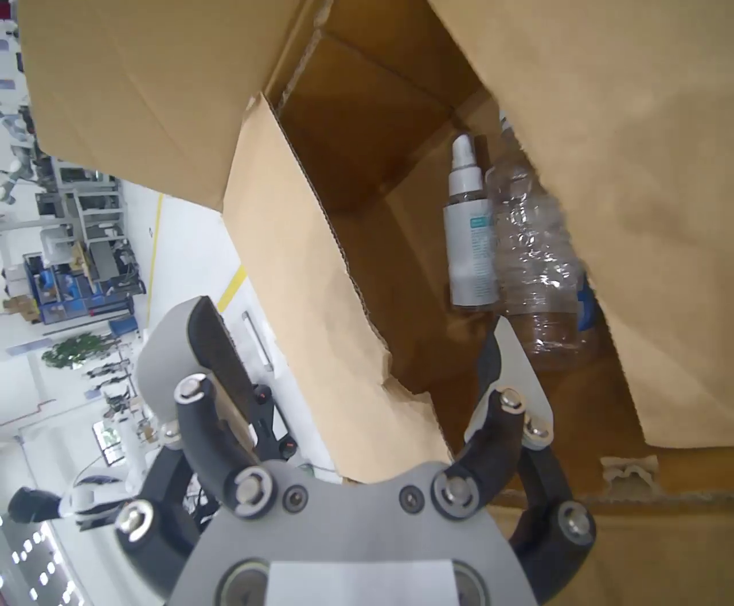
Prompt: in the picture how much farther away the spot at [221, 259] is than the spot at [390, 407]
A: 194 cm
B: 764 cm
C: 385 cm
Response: A

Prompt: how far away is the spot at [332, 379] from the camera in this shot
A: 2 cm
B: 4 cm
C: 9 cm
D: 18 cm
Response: D

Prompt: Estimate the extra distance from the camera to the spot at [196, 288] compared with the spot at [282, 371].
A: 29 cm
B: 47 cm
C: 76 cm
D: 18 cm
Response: C

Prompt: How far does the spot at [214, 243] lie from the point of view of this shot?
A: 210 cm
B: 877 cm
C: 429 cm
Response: A

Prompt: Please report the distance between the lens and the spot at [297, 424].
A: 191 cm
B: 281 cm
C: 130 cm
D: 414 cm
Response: A

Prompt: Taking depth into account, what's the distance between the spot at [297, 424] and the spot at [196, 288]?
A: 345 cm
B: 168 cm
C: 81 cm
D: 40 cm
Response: B

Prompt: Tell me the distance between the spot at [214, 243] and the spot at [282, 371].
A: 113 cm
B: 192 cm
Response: A

